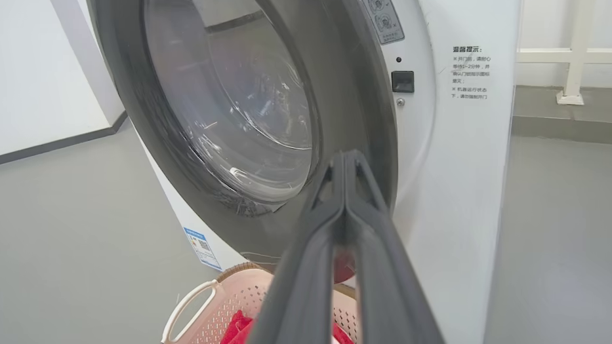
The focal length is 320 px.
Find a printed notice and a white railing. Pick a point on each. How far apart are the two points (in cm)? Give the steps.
Printed notice: at (469, 61), depth ≈ 27.0 cm
White railing: at (577, 54), depth ≈ 101.0 cm
Difference in the image plane ≈ 69.5 cm
Depth difference = 101.0 - 27.0 = 74.0 cm
Distance = sqrt(difference in the image plane^2 + depth difference^2) = sqrt(69.5^2 + 74.0^2) = 101.5 cm
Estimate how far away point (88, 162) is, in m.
1.434
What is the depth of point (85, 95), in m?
1.601
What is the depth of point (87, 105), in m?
1.621
